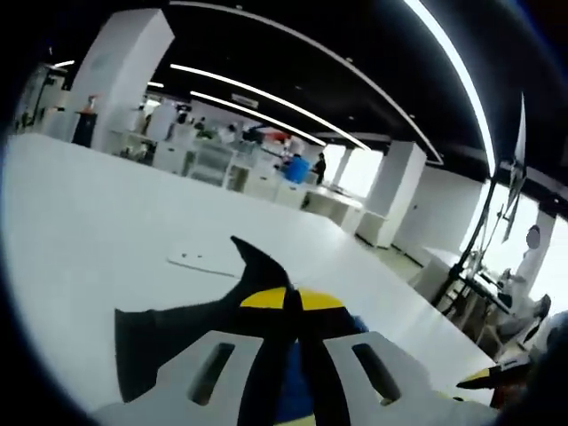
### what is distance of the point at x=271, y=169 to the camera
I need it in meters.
2.229 m

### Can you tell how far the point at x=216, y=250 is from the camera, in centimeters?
37.1 cm

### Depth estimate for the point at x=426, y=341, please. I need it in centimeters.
26.4 cm

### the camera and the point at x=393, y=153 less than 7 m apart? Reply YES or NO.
YES

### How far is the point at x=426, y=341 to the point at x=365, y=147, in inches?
220.5 in

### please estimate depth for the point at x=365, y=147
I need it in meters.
5.085 m

